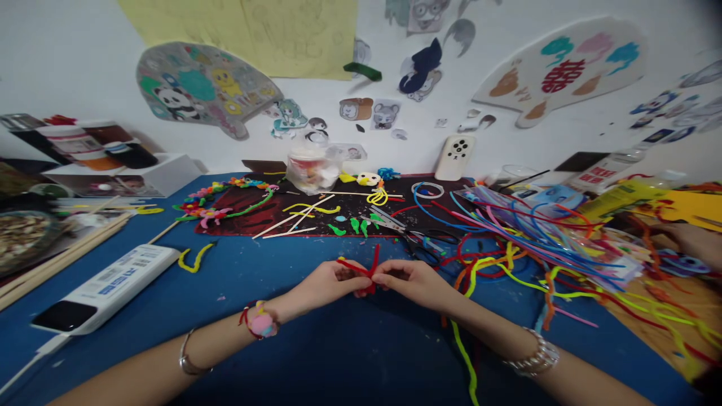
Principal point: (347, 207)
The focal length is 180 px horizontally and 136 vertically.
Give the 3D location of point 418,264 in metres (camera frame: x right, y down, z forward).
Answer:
(0.097, 0.104, 0.245)

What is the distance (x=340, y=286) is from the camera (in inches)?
8.89

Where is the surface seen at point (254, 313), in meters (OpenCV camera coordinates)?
(-0.107, 0.162, 0.205)

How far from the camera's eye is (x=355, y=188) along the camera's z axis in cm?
51.6

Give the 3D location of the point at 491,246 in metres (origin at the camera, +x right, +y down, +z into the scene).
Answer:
(0.299, 0.108, 0.370)

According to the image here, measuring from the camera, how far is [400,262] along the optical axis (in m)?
0.254

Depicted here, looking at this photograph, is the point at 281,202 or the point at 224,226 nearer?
the point at 224,226

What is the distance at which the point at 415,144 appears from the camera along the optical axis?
52.9 cm

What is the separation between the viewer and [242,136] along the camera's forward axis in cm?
50.3

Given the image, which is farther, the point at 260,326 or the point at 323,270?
the point at 323,270

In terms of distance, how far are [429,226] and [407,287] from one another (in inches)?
8.68

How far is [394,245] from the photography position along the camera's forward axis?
1.179 ft

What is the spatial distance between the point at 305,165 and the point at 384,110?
27.0cm

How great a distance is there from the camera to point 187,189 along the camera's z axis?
1.728ft

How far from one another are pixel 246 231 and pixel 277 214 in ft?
0.257

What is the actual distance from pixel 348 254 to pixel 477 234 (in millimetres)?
287

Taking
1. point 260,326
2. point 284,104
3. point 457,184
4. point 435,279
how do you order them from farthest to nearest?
point 457,184 → point 284,104 → point 435,279 → point 260,326

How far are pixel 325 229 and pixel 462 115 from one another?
514 millimetres

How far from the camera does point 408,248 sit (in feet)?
1.145

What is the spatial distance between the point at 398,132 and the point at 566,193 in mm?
496

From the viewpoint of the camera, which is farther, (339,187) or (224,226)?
(339,187)

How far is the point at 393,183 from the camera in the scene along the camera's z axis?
1.825ft

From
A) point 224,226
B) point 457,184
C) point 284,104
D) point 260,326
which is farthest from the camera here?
point 457,184
